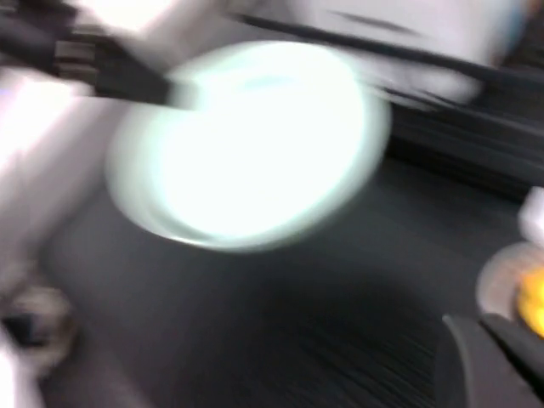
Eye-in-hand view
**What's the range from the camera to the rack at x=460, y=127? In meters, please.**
0.510 m

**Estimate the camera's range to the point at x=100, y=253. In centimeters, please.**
61.8 cm

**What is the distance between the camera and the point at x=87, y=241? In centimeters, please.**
64.0 cm

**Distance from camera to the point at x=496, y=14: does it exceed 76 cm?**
No

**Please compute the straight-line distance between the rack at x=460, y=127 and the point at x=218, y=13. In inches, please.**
20.8 in

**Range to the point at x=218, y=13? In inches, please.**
34.7 in

